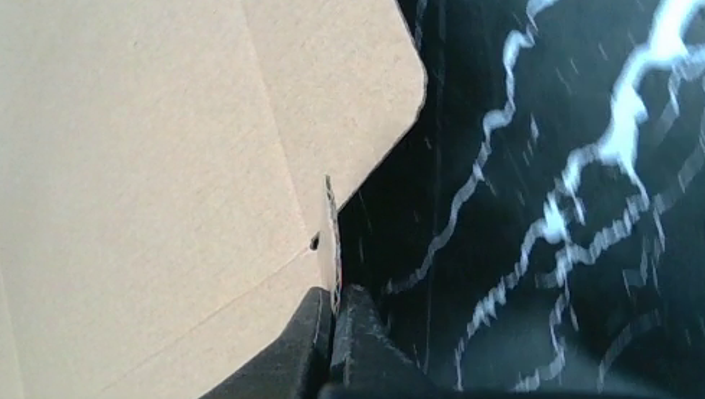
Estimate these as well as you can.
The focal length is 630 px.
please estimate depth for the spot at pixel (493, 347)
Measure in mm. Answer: 201 millimetres
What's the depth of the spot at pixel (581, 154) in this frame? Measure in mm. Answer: 179 millimetres
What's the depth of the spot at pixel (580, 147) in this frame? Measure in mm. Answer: 179 millimetres
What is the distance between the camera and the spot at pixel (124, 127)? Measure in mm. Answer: 298 millimetres
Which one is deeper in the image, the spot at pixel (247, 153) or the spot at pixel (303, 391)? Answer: The spot at pixel (247, 153)
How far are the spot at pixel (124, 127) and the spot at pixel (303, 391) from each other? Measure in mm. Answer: 245 millimetres
